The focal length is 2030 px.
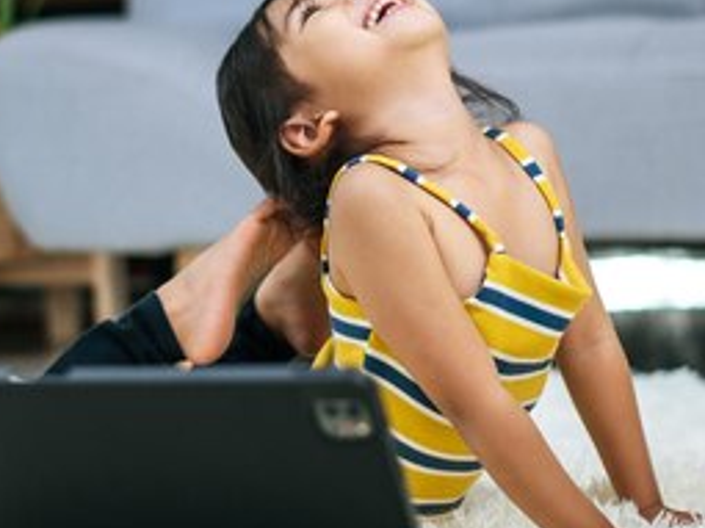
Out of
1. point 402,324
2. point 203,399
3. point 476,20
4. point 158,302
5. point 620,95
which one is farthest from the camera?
point 476,20

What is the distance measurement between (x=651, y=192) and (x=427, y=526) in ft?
2.76

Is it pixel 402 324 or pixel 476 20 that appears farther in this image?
pixel 476 20

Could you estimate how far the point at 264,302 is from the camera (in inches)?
59.7

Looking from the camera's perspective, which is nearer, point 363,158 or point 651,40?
point 363,158

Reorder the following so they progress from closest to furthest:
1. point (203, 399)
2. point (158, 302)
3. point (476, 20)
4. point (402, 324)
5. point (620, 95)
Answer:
point (203, 399) < point (402, 324) < point (158, 302) < point (620, 95) < point (476, 20)

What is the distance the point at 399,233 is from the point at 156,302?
0.29m

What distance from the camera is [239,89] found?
136 cm

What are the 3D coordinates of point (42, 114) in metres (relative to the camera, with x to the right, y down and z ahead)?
(-0.35, -0.17, 2.30)

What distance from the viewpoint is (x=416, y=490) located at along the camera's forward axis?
1.37 m

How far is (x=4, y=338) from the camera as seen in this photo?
9.92 ft

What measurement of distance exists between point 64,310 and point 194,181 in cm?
75

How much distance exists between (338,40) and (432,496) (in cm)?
32

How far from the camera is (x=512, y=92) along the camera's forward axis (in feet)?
7.12

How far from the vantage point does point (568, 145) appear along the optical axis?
7.05 ft

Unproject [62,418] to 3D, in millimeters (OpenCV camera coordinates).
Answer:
(-139, 74, 969)

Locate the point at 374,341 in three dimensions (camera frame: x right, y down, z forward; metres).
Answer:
(0.01, 0.05, 1.35)

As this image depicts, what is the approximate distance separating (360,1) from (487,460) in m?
0.32

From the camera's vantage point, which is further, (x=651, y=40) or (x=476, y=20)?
(x=476, y=20)

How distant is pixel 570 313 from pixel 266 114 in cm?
25

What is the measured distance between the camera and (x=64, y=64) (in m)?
2.28

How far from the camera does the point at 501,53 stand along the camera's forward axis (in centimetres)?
222

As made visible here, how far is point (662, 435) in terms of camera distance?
1.73 m
